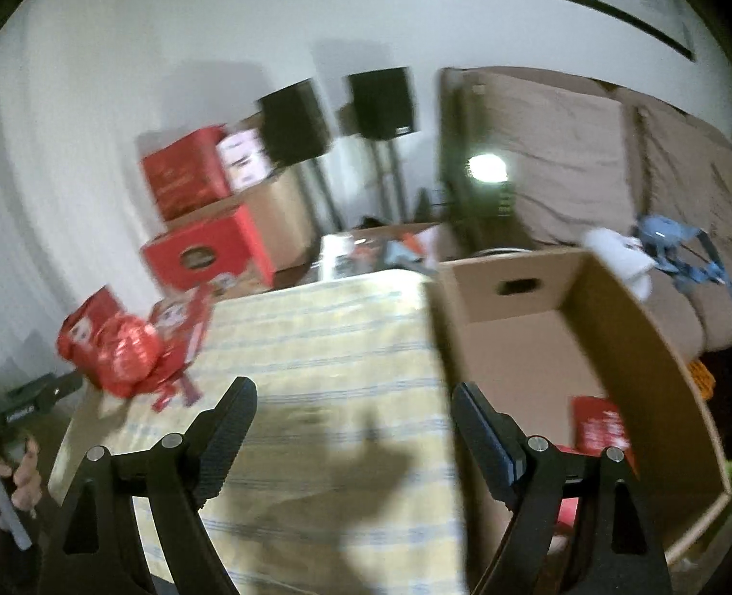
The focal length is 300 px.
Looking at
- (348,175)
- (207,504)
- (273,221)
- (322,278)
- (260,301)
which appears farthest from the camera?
(348,175)

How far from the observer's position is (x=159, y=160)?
60.3 cm

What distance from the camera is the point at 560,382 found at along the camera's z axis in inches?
12.13

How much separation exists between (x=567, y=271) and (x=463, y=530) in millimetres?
360

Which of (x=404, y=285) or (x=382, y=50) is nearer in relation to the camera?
(x=404, y=285)

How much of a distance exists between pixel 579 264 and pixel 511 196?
7.81 inches

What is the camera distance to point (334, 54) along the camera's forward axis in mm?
780

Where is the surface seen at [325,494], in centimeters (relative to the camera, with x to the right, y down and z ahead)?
(-3.2, 16.2, 20.4)

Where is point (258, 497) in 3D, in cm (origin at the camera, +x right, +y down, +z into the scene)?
(-9.3, 17.6, 20.5)

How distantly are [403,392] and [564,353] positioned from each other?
0.248 m

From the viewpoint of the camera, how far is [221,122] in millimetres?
915

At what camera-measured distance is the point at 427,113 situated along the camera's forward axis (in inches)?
35.79

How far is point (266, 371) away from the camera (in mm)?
326

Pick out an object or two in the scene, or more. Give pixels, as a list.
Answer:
- cardboard box (652,347)
- brown sofa (603,159)

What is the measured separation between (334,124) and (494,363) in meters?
0.972

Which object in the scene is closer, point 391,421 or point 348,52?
point 391,421

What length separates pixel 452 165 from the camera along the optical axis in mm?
962

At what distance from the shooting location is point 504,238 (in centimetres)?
48.9
